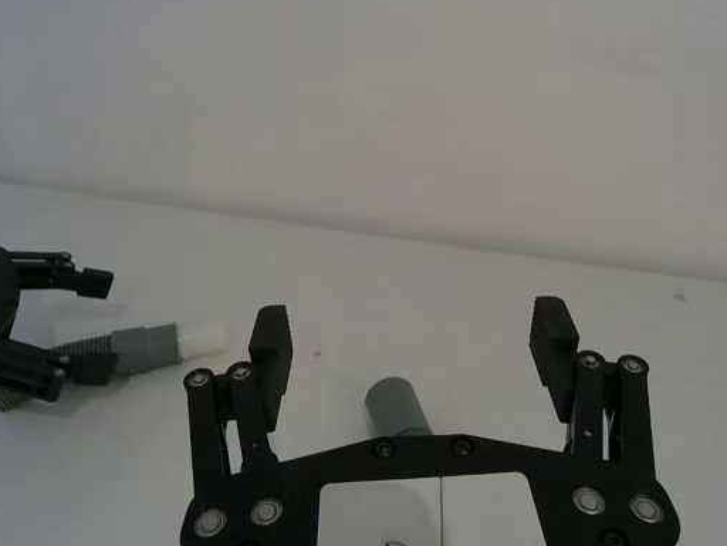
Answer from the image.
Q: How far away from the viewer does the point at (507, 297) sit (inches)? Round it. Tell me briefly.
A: The depth of the point at (507, 297) is 15 inches.
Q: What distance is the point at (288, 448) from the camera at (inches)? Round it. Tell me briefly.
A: Looking through the camera, the point at (288, 448) is about 12 inches away.
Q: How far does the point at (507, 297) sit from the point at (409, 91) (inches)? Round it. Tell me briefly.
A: The Euclidean distance from the point at (409, 91) to the point at (507, 297) measures 6 inches.
